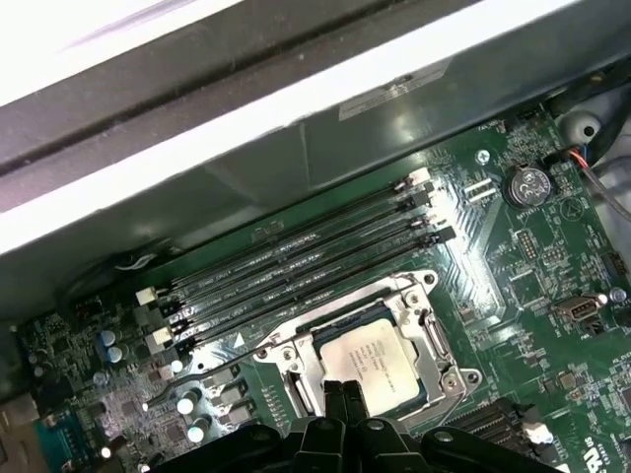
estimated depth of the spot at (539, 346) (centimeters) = 20
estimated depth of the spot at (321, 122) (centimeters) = 10
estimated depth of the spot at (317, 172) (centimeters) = 16
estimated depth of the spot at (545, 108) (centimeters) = 20
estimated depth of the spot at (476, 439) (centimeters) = 10
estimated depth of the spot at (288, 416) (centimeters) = 20
